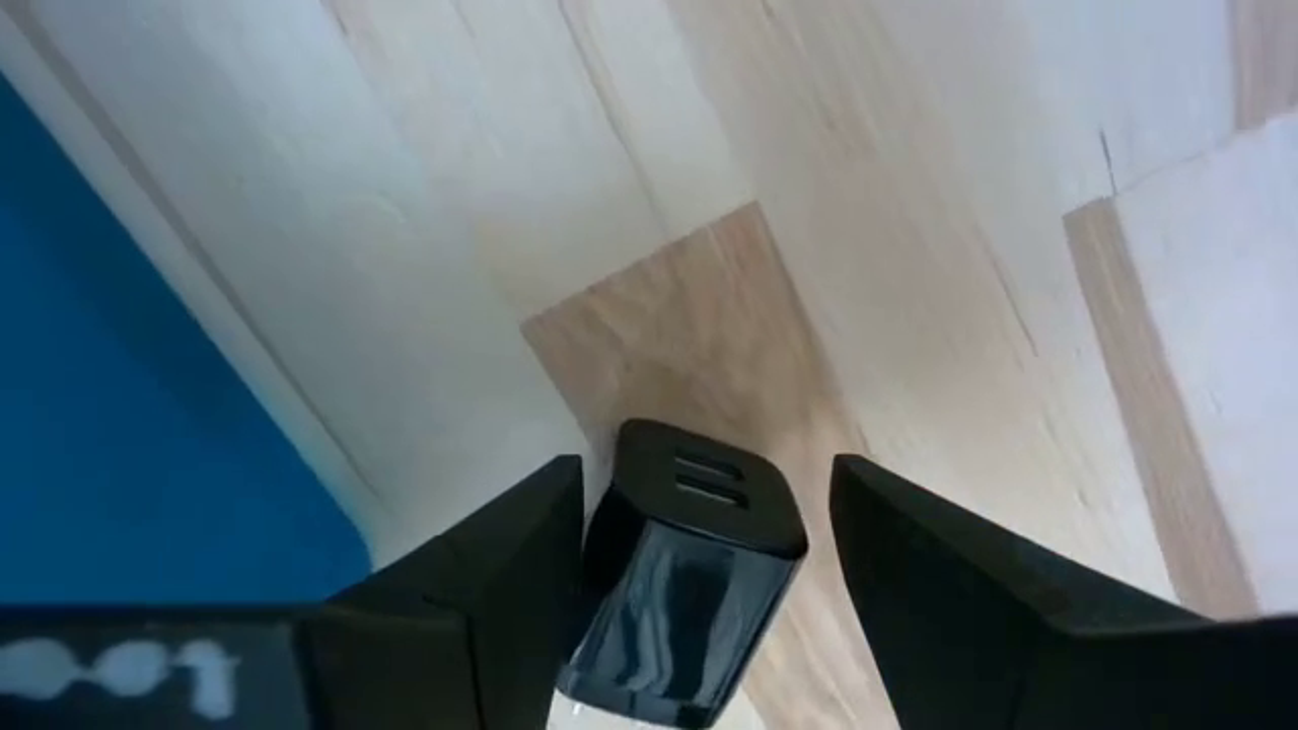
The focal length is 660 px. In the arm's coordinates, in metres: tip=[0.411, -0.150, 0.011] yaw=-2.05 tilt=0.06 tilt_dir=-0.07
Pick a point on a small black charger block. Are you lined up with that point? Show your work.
Small black charger block: at (696, 538)
Going straight down, the gripper lands at: (715, 485)
Gap right in the picture ≈ -0.004 m
Gap up in the picture ≈ -0.001 m
Picture right, in the arm's axes = (cos(yaw), sin(yaw)) = (cos(-2.05), sin(-2.05)) = (-0.461, -0.887)
Picture up, in the arm's axes = (-sin(yaw), cos(yaw)) = (0.887, -0.461)
Move = gap right × picture right + gap up × picture up = -0.004 × (-0.461, -0.887) + (-0.001) × (0.887, -0.461) = (0.001, 0.004) m
Goal = tip + move = (0.411, -0.150) + (0.001, 0.004) = (0.412, -0.146) m
Length of the move = √(0.001² + 0.004²) = 0.004 m
Lined up (within 0.02 m)? 0.004 < 0.02, so yes
